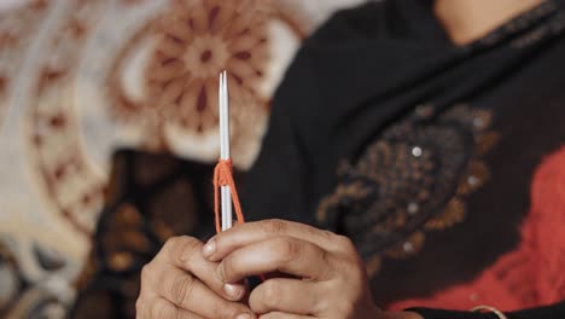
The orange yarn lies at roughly 62 centimeters from the camera.
